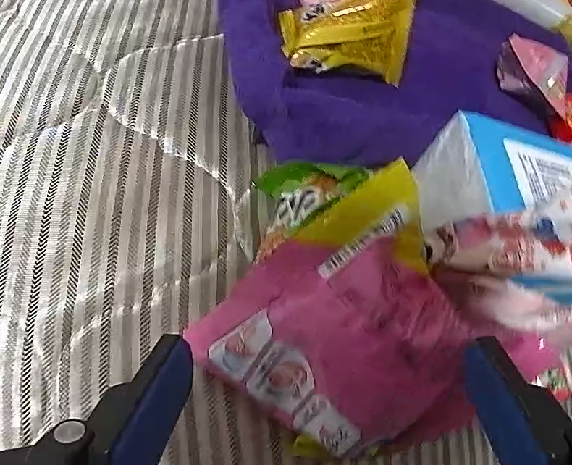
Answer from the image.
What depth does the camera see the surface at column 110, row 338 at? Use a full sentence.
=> Along the camera's viewing axis, the surface at column 110, row 338 is 16.1 centimeters out.
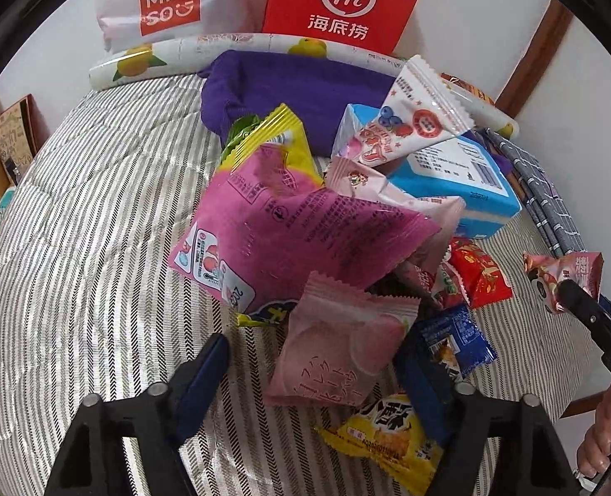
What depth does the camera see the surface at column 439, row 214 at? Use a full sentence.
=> Along the camera's viewing axis, the surface at column 439, row 214 is 10.9 centimeters out.
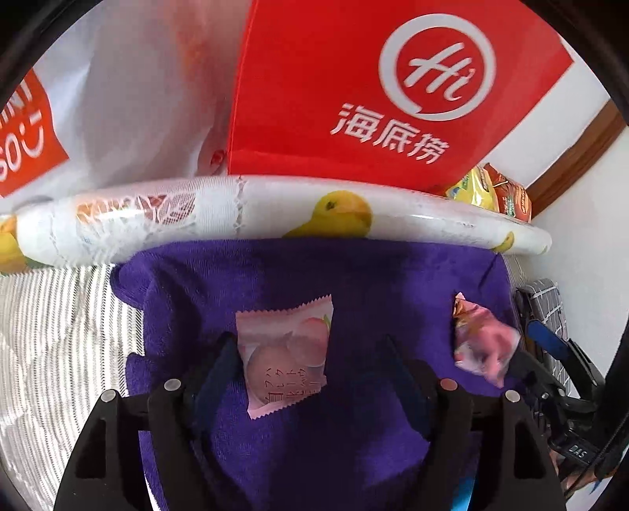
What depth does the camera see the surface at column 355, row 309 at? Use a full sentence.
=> Along the camera's viewing axis, the surface at column 355, row 309 is 17.8 centimeters out.
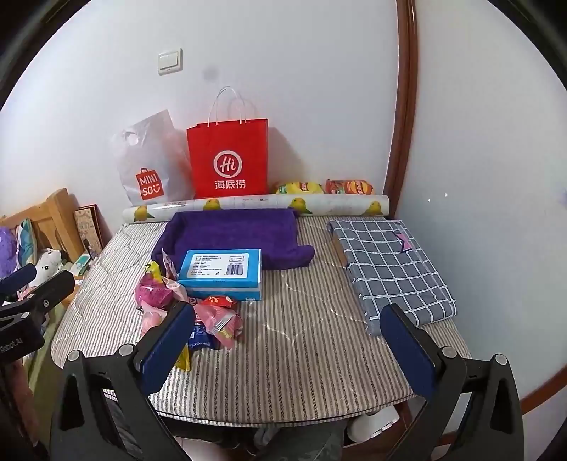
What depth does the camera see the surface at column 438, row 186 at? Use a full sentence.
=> Along the camera's viewing axis, the surface at column 438, row 186 is 54.0 centimeters out.
